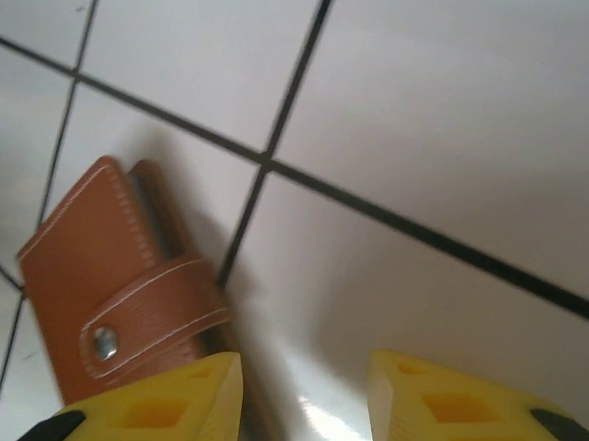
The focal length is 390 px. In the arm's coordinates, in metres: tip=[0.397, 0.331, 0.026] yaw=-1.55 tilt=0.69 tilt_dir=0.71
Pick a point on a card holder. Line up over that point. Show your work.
Card holder: at (88, 272)
Going straight down, the gripper lands at: (326, 357)
Gap right in the picture ≈ -0.076 m
Gap up in the picture ≈ 0.023 m
Picture right, in the arm's axes = (cos(yaw), sin(yaw)) = (cos(-1.55), sin(-1.55)) = (0.021, -1.000)
Picture up, in the arm's axes = (-sin(yaw), cos(yaw)) = (1.000, 0.021)
Move = gap right × picture right + gap up × picture up = -0.076 × (0.021, -1.000) + 0.023 × (1.000, 0.021) = (0.021, 0.076) m
Goal = tip + move = (0.397, 0.331) + (0.021, 0.076) = (0.418, 0.407) m
Distance to move = √(0.021² + 0.076²) = 0.079 m
Lined up already (within 0.02 m)? 0.079 ≥ 0.02, so no
